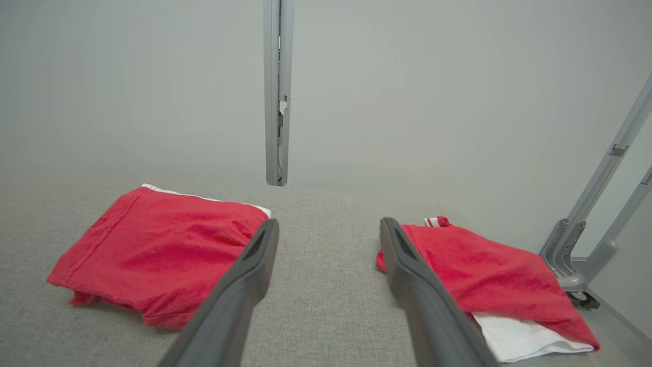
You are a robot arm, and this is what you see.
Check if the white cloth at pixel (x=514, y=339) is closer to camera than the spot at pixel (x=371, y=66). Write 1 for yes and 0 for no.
1
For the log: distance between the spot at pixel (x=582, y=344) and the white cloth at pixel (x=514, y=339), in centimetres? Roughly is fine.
My estimate is 8 centimetres.
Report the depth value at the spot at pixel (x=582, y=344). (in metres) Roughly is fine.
0.24 metres.
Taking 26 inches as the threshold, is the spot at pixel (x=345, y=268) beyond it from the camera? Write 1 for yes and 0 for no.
0
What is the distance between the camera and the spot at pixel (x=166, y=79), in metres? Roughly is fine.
The camera is 0.67 metres from the spot at pixel (x=166, y=79).
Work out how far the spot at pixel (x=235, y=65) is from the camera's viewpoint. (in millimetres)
Maybe 653 millimetres.
